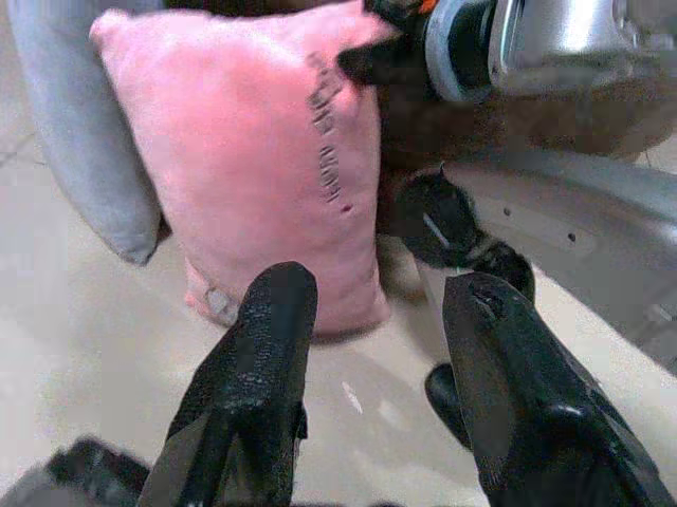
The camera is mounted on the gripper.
Prompt: Quick one: depth of the pink pillow located at [254, 147]? Round it. Answer in a sentence.
Response: The pink pillow located at [254, 147] appears at a camera distance of 38 centimeters.

Prompt: When you look at this picture and think about how far things are from the camera, which would you say is nearer, the spot at [373, 66] or the spot at [473, 17]? Answer in a sentence.
Response: The nearer to the camera, of the spot at [373, 66] and the spot at [473, 17], is the spot at [473, 17].

Prompt: Can you tell if the spot at [256, 170] is more than 90 centimeters away from the camera?
Response: no

Prompt: How far would I have to move to get from the spot at [144, 33] to the pink pillow located at [254, 147] in a straight line? Round it. Answer in a sentence.
Response: The distance separating the spot at [144, 33] and the pink pillow located at [254, 147] is roughly 13 centimeters.

Prompt: What's the difference between how far the spot at [417, 339] is and how far the spot at [144, 33] is from the camera? Round it. Answer in a sentence.
Response: Taking the spot at [144, 33] as the reference, the spot at [417, 339] is farther away by 25 centimeters.

Prompt: At what distance from the camera does the spot at [553, 179] appear? Round it. Answer in a sentence.
Response: The spot at [553, 179] lies at roughly 27 centimeters from the camera.

Prompt: depth from camera for the spot at [216, 125]
Round it. Answer in a sentence.
Response: The spot at [216, 125] has a depth from the camera of 37 centimeters.

